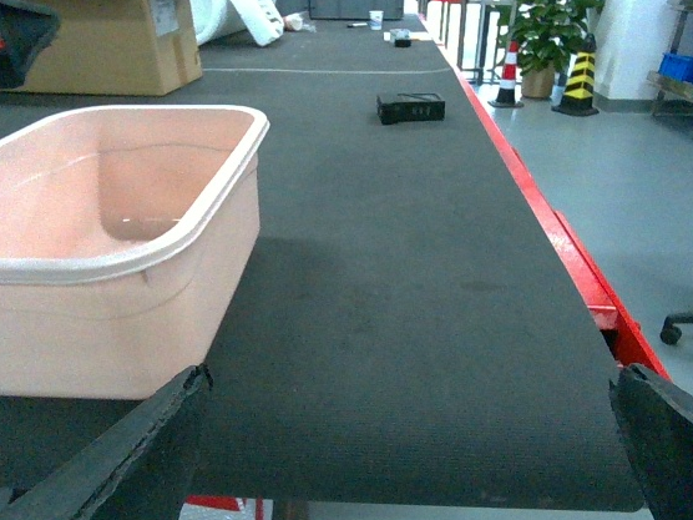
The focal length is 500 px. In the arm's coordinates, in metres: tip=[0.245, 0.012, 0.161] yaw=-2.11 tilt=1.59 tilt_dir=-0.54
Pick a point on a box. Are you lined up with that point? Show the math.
Box: at (95, 269)
Spot straight below the gripper: below the picture
Error right in the picture ≈ -0.159 m
Error up in the picture ≈ 0.160 m
Picture right, in the arm's axes = (cos(yaw), sin(yaw)) = (cos(-2.11), sin(-2.11)) = (-0.513, -0.858)
Picture up, in the arm's axes = (-sin(yaw), cos(yaw)) = (0.858, -0.513)
Move = error right × picture right + error up × picture up = -0.159 × (-0.513, -0.858) + 0.160 × (0.858, -0.513) = (0.219, 0.054) m
New position = tip + move = (0.245, 0.012) + (0.219, 0.054) = (0.464, 0.066) m
Length of the move = √(0.219² + 0.054²) = 0.226 m
Lined up (within 0.02 m)? 0.226 ≥ 0.02, so no
